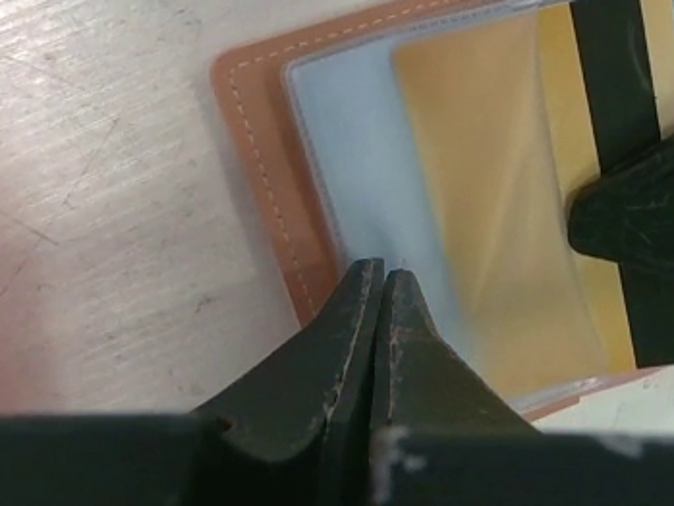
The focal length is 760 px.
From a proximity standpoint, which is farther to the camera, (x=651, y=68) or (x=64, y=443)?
(x=651, y=68)

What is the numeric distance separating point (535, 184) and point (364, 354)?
67 mm

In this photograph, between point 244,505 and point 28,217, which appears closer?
point 244,505

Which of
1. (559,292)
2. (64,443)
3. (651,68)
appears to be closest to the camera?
(64,443)

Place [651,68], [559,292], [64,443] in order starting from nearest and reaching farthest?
[64,443]
[651,68]
[559,292]

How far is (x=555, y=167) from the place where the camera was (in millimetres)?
147

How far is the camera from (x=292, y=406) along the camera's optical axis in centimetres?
8.3

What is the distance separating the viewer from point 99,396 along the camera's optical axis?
0.162 metres

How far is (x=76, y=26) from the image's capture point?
137 millimetres

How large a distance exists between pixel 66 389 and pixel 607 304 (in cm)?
11.3

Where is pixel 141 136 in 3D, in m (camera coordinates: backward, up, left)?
(-0.145, 0.022, 0.036)

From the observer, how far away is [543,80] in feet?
0.462

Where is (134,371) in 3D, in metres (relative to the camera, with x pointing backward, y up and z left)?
(-0.161, -0.024, 0.041)

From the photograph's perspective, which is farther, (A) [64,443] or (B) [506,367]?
(B) [506,367]

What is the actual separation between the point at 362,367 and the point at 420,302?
0.094ft

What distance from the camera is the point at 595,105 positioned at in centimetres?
14.2

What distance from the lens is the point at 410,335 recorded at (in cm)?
10.6

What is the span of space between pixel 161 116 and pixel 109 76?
12 millimetres

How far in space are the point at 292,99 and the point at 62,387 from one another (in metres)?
0.074

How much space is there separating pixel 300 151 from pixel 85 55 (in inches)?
1.69

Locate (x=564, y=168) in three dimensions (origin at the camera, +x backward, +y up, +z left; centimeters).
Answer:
(-14.8, 1.7, -4.6)

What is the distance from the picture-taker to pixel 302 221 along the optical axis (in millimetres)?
157

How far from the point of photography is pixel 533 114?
0.471ft
